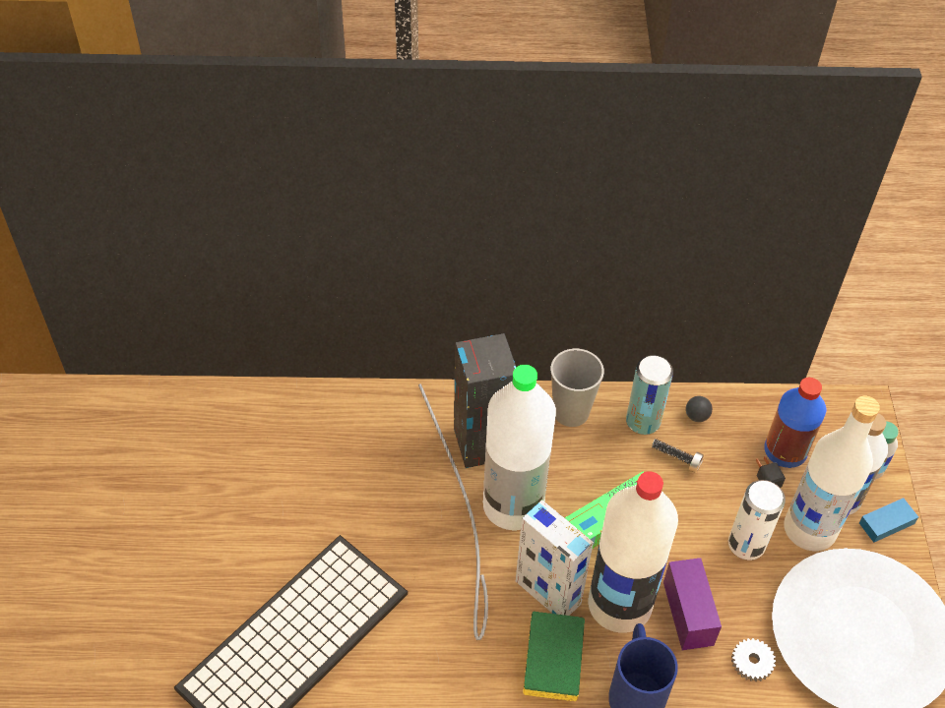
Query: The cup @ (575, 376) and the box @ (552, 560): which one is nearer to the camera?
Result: the box
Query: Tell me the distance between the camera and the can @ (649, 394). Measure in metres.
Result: roughly 1.80 m
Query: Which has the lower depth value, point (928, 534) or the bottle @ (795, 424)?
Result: the bottle @ (795, 424)
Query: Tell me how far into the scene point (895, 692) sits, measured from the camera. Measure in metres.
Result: roughly 1.63 m
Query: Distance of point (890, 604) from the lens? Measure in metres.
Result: roughly 1.72 m
